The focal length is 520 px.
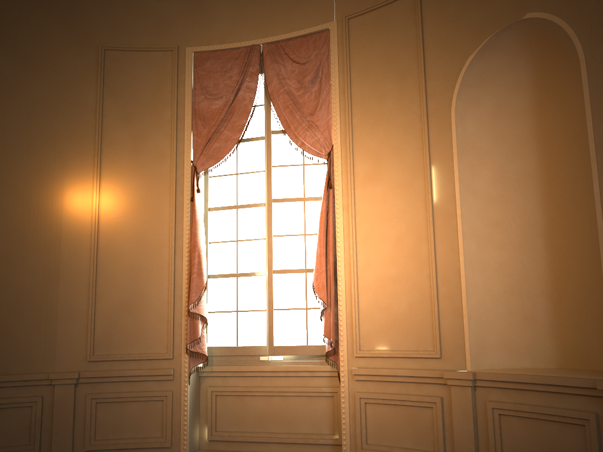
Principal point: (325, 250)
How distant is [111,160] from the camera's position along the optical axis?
15.1 ft

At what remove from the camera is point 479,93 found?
3.79m

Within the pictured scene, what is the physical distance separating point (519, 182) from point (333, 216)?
4.76ft

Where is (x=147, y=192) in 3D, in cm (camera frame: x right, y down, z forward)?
(-157, -50, 459)

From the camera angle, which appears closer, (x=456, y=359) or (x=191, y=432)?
(x=456, y=359)

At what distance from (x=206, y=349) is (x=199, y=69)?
2.51 m

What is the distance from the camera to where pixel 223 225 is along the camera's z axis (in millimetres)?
4760

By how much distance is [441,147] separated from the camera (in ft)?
12.3

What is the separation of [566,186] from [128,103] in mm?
3703

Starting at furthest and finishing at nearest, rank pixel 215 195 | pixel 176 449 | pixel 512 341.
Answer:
pixel 215 195, pixel 176 449, pixel 512 341

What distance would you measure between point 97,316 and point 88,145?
1.50 metres

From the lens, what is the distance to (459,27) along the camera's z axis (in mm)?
3736

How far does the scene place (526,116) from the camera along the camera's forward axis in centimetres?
375

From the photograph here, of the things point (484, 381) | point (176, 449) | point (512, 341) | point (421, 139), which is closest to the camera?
point (484, 381)

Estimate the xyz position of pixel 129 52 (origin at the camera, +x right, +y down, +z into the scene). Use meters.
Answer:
(-1.79, -1.80, 4.77)

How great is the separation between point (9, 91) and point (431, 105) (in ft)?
11.7

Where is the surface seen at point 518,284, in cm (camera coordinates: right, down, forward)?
(134, 24, 364)

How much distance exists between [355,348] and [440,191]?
4.36 feet

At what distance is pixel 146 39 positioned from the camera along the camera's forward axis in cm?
480

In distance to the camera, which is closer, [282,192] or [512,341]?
[512,341]

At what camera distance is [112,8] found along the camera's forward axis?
481cm

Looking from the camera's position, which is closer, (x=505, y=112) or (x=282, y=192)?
(x=505, y=112)

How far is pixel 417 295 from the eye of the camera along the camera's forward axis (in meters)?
3.76
